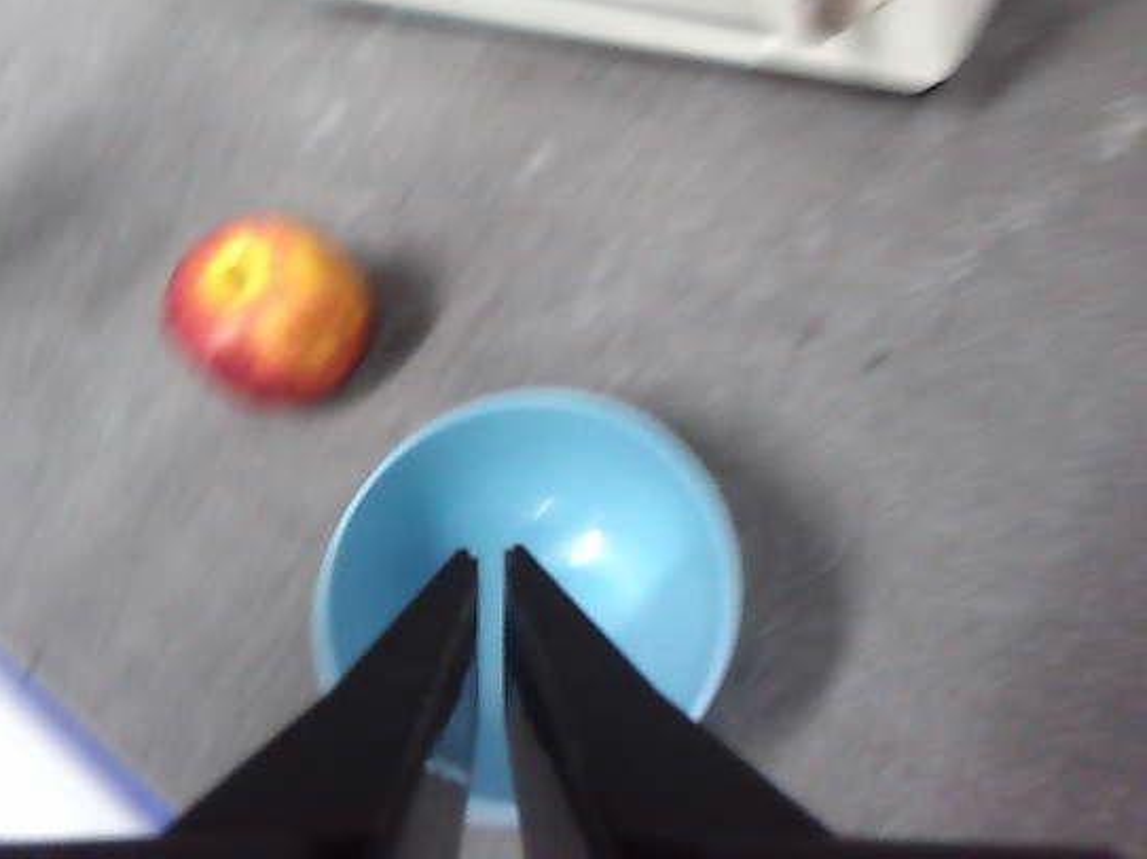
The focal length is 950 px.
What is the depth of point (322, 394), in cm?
37.4
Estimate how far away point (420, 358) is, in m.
0.387
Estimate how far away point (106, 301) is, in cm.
46.5
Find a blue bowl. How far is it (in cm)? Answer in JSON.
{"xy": [608, 574], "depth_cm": 30.9}
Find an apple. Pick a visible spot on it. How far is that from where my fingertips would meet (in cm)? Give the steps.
Where the fingertips would meet: at (494, 577), depth ≈ 12.3 cm
Apple: at (269, 307), depth ≈ 34.9 cm
Forward = object depth − fingertip depth = 34.9 − 12.3 = 22.6 cm
Right of the fingertips ≈ -8.0 cm
Down from the fingertips ≈ -4.4 cm
Total distance = √(forward² + right² + down²) = √(22.6² + (-8.0)² + (-4.4)²) = 24.4 cm
